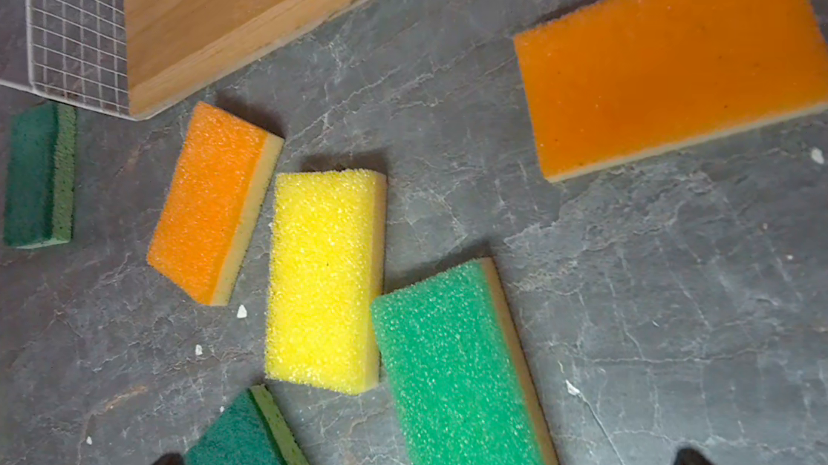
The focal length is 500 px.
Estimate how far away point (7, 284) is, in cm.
48.0
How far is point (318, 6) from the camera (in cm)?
31.3
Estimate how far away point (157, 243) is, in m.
0.35
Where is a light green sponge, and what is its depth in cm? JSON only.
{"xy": [468, 403], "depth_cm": 24.1}
